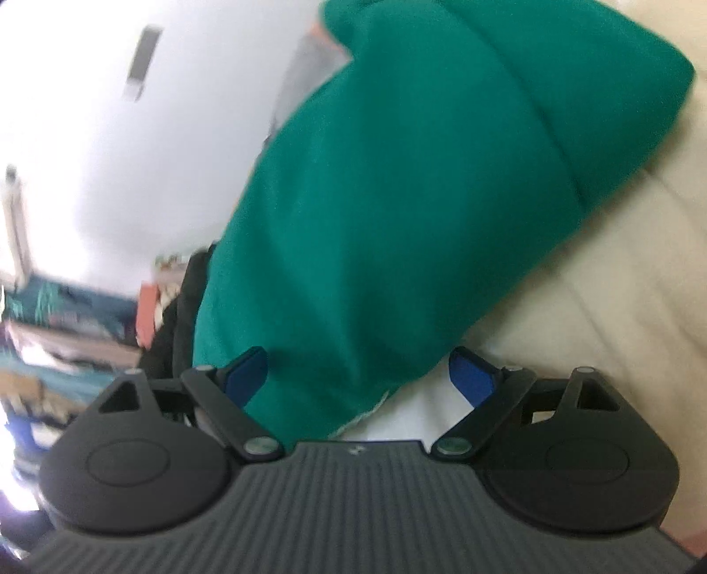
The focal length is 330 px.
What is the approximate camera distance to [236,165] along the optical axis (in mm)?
1532

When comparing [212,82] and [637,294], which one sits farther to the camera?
[212,82]

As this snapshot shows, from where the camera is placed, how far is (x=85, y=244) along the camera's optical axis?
5.089 feet

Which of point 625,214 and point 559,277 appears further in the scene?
point 559,277

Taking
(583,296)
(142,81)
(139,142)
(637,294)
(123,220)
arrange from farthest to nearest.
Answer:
(123,220) → (139,142) → (142,81) → (583,296) → (637,294)

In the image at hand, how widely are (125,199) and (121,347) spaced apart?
2.631ft

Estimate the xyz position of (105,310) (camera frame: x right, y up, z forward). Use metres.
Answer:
(-1.631, -0.221, 1.656)

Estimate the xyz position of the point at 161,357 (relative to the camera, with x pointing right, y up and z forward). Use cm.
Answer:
(-51.6, -21.4, 73.4)

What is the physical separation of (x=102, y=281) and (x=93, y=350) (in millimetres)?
852

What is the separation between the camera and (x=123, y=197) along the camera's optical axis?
1442 mm

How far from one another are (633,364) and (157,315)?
6.870ft

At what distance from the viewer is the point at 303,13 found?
1.037m

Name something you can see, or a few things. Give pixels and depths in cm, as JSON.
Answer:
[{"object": "dark cloth", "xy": [180, 318], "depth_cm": 59.0}]

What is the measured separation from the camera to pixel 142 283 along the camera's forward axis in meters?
1.840

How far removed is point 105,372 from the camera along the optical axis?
52.82 inches

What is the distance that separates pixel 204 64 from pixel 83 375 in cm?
161.7

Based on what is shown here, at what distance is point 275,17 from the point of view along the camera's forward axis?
102.1 centimetres

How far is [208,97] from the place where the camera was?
1221 mm
